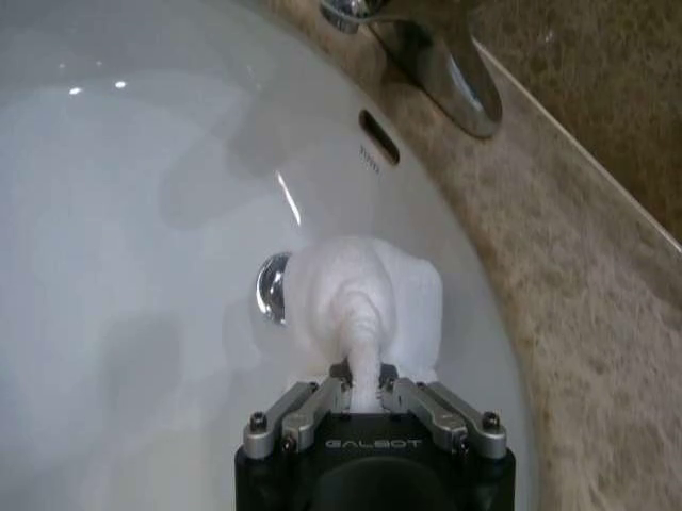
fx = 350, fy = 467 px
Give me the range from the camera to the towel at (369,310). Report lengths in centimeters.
19.2
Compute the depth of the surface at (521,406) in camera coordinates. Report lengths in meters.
0.192
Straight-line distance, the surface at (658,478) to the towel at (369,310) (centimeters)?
16.6
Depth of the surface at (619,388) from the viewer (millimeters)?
199
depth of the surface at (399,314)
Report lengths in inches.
8.2
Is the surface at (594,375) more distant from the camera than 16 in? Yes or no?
No.
